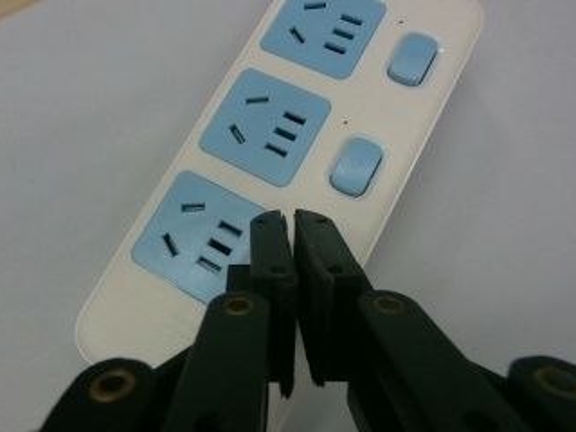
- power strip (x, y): (285, 152)
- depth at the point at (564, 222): 0.145 m
